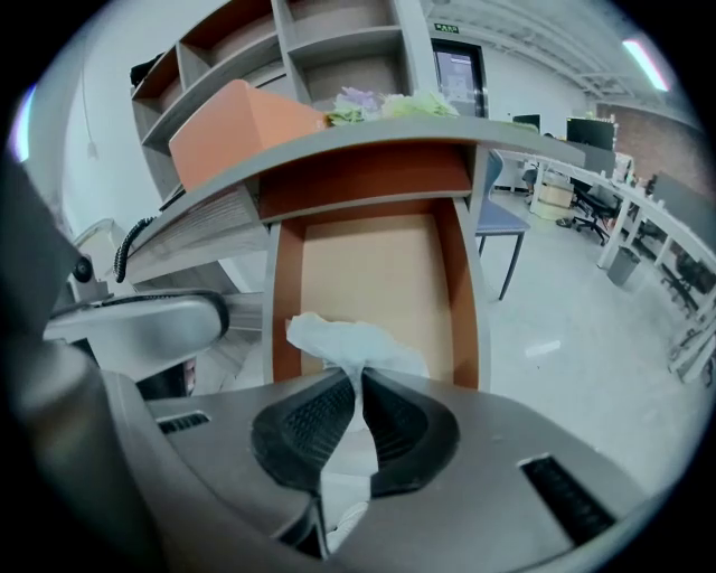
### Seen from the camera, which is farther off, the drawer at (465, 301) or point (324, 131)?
Between the drawer at (465, 301) and point (324, 131), the greater distance from the camera belongs to the drawer at (465, 301).

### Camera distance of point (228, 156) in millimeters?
In camera coordinates, point (228, 156) has a depth of 115 mm.

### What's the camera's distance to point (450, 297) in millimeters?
Looking through the camera, point (450, 297) is about 174 mm away.

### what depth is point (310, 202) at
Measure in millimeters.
The range from the camera to point (310, 202) is 149 mm.

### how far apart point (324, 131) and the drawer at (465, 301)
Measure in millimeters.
The 3D distance between point (324, 131) and the drawer at (465, 301) comes to 169 mm.

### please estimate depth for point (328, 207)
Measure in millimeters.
The distance from the camera to point (328, 207) is 152 mm.

